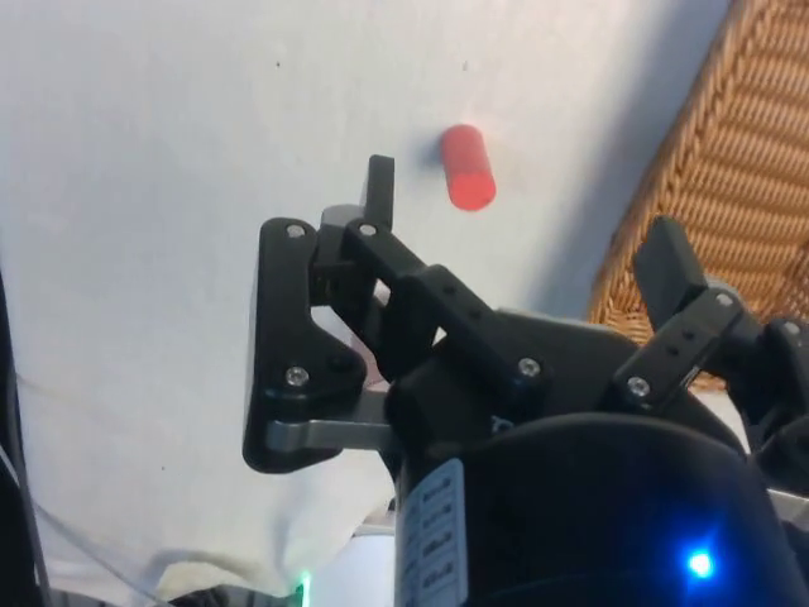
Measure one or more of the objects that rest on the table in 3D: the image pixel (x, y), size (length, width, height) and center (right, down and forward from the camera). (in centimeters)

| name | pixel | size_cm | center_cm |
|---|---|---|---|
| red cylinder | [470, 181] | [2.9, 2.8, 6.3] | [4.0, -9.0, 49.0] |

